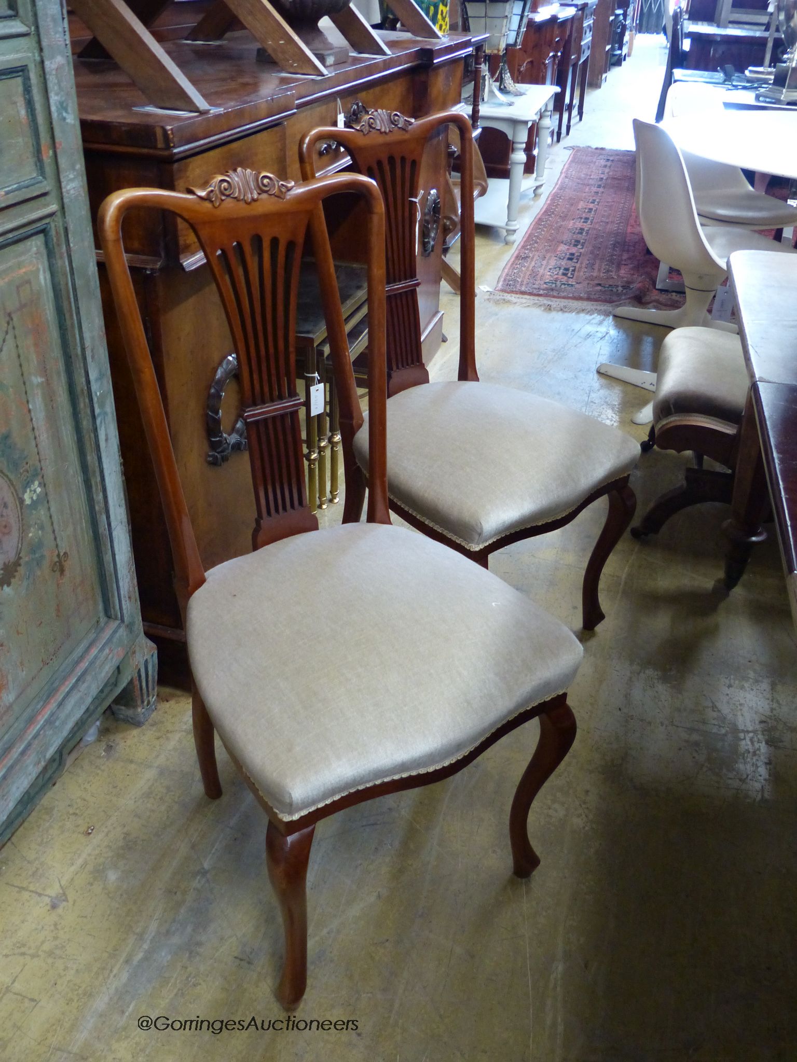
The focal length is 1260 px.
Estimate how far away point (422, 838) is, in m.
1.900
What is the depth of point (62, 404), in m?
1.693
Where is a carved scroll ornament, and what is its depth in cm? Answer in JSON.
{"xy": [242, 186], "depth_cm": 164.6}
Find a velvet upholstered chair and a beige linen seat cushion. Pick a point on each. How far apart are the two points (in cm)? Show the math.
Velvet upholstered chair: at (380, 577), depth ≈ 169.0 cm
Beige linen seat cushion: at (365, 660), depth ≈ 155.2 cm
Offset in the image plane ≈ 10.0 cm
Depth offset = 169.0 - 155.2 = 13.8 cm
Total distance = √(offset in the image plane² + depth offset²) = √(10.0² + 13.8²) = 17.0 cm
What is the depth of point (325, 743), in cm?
146.8
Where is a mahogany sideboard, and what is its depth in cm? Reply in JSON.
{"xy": [186, 281], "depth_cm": 186.7}
